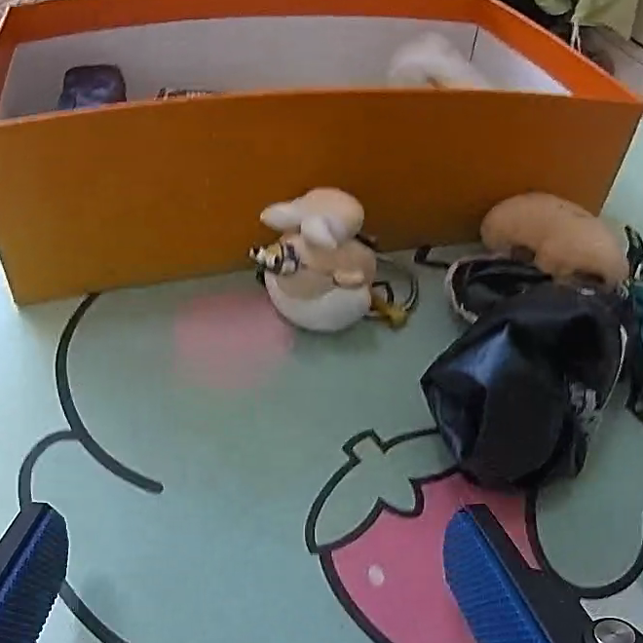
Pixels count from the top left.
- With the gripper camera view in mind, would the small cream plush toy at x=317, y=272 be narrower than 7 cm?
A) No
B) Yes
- B)
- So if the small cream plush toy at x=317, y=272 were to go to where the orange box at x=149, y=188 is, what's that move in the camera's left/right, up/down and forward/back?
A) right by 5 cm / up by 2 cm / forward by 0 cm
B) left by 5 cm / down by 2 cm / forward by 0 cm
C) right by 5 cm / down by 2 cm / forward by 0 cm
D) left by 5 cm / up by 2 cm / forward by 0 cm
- D)
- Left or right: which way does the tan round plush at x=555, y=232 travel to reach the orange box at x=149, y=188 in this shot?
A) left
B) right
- A)
